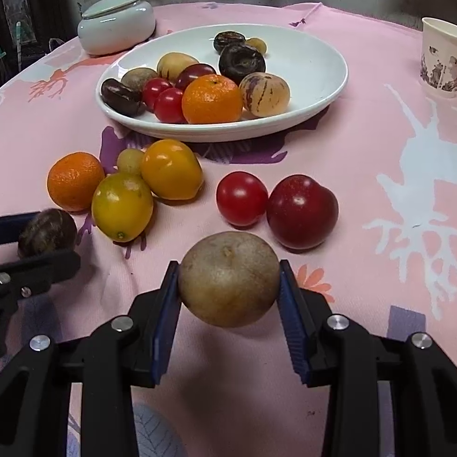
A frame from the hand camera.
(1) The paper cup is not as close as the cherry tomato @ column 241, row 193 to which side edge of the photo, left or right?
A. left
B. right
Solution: A. left
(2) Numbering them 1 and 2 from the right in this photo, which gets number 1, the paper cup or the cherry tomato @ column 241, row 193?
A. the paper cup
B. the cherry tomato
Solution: A. the paper cup
